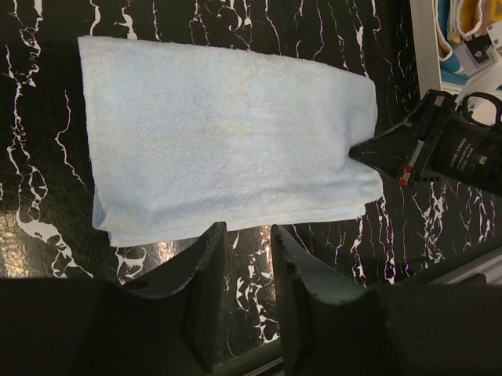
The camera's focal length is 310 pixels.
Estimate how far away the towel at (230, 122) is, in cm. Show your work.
Physical size ~ 18.2 cm
Endpoints: (225, 48), (239, 229)
Apparent size = sqrt((239 - 225)**2 + (229 - 48)**2) = 182 px
Distance from the camera = focal length * physical size / apparent size = 310 * 18.2 / 182 = 31.0 cm
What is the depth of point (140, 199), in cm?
26.8
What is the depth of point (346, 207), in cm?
37.8
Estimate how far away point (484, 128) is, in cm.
29.0
